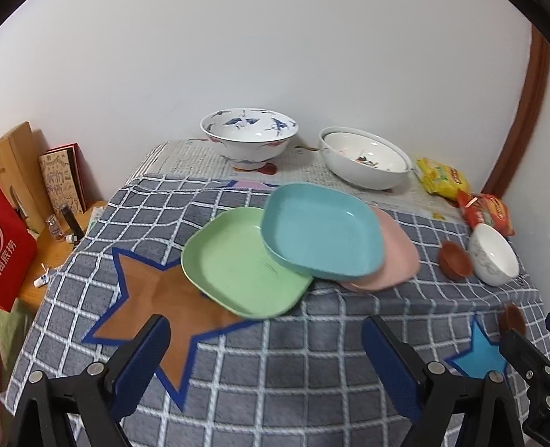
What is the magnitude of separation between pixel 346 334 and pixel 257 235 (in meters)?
0.167

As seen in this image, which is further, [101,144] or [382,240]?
[101,144]

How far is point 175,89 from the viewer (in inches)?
18.29

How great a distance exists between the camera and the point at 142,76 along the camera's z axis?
43.1 centimetres

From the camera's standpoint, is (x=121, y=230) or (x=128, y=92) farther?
(x=128, y=92)

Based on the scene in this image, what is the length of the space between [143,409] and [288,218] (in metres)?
0.273

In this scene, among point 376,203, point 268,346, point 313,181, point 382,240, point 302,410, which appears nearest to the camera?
point 302,410

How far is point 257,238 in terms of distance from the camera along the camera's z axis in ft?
1.036

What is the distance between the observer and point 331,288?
269mm

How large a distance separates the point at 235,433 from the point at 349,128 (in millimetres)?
585

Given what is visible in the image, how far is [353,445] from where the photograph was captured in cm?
14.7

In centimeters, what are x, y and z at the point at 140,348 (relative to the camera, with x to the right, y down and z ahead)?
(-4.8, 4.3, 6.8)

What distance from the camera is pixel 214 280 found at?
10.60 inches

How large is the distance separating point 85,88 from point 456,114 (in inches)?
37.73

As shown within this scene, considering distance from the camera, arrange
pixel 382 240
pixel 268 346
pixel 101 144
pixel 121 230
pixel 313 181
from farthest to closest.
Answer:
pixel 101 144 → pixel 313 181 → pixel 121 230 → pixel 382 240 → pixel 268 346

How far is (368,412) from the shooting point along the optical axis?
17.2 cm

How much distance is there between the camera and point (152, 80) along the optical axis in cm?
44.3

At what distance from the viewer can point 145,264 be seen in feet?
0.835

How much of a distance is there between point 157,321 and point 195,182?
0.349 m

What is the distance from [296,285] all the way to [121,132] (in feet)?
1.905

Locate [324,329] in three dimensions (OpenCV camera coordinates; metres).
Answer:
(0.052, 0.109, 0.235)

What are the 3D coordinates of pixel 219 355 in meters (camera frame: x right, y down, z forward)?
(-0.053, 0.127, 0.208)
